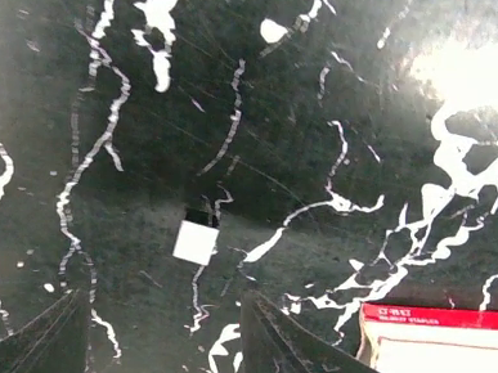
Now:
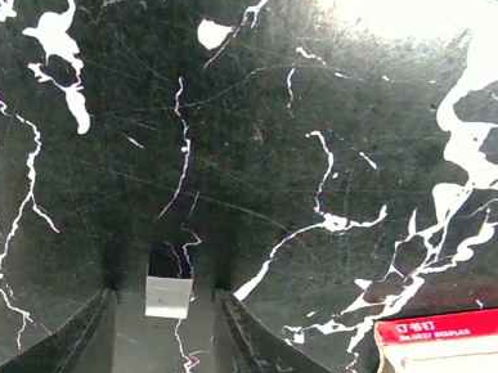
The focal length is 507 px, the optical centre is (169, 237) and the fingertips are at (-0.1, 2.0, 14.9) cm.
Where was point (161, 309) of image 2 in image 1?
[187, 253]
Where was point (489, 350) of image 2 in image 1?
[453, 342]
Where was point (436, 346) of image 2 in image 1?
[408, 329]
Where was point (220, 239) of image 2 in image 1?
[247, 201]
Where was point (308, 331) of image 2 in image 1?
[304, 302]
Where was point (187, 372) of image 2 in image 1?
[195, 324]
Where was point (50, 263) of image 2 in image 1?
[108, 197]
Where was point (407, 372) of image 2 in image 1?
[381, 349]
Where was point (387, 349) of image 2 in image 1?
[367, 325]
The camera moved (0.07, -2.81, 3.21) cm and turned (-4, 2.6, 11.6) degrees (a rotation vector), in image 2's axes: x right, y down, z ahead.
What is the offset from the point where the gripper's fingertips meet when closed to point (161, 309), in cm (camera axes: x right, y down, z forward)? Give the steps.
Match in image 1: (187, 253)
Lens distortion: small
With the camera's turn undone = (187, 253) rotated by (4, -2.6, -11.6) degrees = (163, 216)
Shift in y = 216 − 309 = -93 px
Pixels from centre = 216 − 237 = -21 px
Depth = (focal length × move down − pixels from centre × move ahead) / shift = (507 × (-2.81) − (-21) × 3.21) / (-93) = (-1424.67 − (-67.41)) / (-93) = -1357.26 / (-93) = 14.6 cm
Right of the camera = (x − centre x) × depth / focal length = (161 − 169) × 14.6 / 507 = -0.2 cm
Down from the camera = (y − centre y) × depth / focal length = (309 − 237) × 14.6 / 507 = 2.1 cm
Offset = (right, down, depth) − fingertips = (-0.2, 2.1, 14.6) − (-0.1, 2.0, 14.9) = (-0.1, 0.1, -0.3) cm
Would closing now pinch that exact spot? yes
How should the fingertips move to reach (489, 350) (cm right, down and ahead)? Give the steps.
Match in image 1: (453, 342)
Lens distortion: small
With the camera's turn undone = (453, 342) rotated by (4, -2.6, -11.6) degrees = (433, 249)
Shift in y = 249 − 350 = -101 px
Pixels from centre = 249 − 237 = 12 px
Depth = (focal length × move down − pixels from centre × move ahead) / shift = (507 × (-2.81) − 12 × 3.21) / (-101) = (-1424.67 − 38.52) / (-101) = -1463.19 / (-101) = 14.5 cm
Right of the camera ≈ 9.3 cm
Down from the camera ≈ 3.3 cm
Offset = (right, down, depth) − fingertips = (9.3, 3.3, 14.5) − (-0.1, 2.0, 14.9) = (9.4, 1.3, -0.4) cm
Would closing now pinch that exact spot? no
